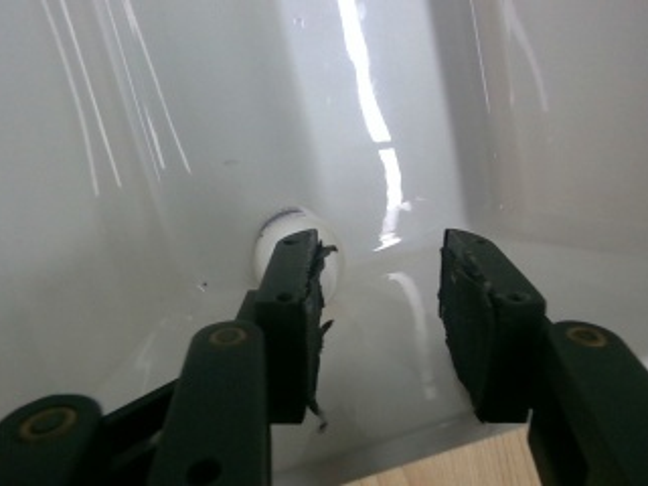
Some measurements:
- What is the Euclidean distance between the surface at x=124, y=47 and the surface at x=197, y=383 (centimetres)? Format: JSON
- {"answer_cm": 16.8}
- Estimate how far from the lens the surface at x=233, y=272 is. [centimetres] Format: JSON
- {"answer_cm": 19.8}
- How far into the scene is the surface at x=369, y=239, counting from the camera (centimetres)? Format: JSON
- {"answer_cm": 20.3}
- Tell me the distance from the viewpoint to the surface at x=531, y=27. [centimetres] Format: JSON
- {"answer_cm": 18.9}
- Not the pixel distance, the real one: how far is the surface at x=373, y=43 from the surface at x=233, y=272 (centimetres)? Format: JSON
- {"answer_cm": 11.8}
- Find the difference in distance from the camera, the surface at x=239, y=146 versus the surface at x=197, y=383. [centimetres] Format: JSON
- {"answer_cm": 13.0}
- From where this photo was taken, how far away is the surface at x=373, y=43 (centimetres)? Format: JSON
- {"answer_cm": 19.2}
